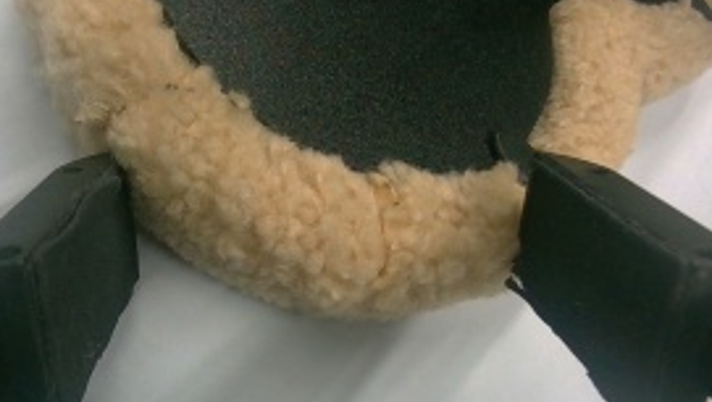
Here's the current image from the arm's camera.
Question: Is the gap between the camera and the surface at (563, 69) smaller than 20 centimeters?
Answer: Yes.

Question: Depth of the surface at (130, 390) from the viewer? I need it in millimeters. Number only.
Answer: 96

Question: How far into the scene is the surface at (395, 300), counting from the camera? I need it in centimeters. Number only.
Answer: 9.3

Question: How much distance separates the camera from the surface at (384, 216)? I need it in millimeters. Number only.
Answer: 91

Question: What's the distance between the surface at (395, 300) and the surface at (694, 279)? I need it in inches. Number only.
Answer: 1.6

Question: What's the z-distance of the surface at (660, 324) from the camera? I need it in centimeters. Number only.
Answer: 7.3

